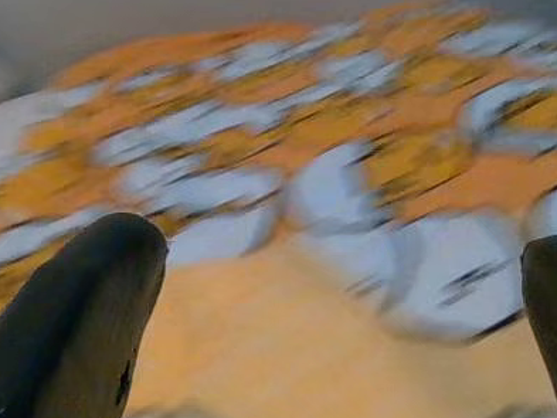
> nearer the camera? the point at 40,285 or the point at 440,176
The point at 40,285
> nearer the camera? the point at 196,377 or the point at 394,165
The point at 196,377
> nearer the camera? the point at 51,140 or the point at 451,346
The point at 451,346
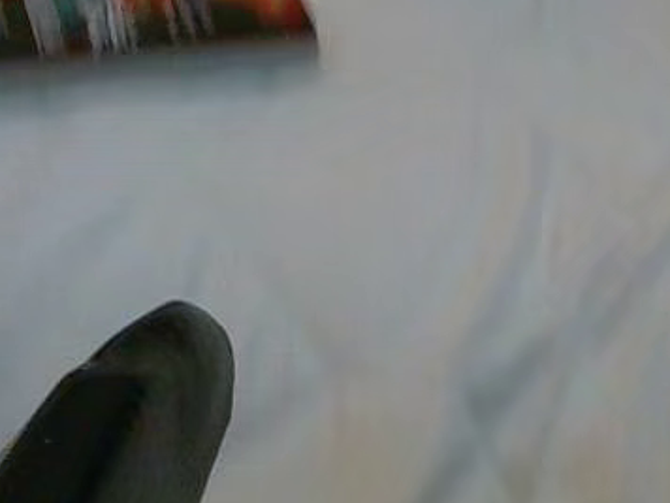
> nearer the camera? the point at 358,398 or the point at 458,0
The point at 358,398
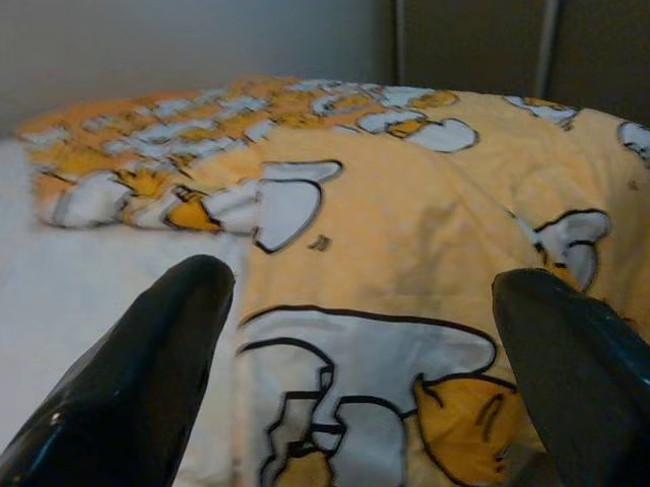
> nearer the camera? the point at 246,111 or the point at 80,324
The point at 80,324
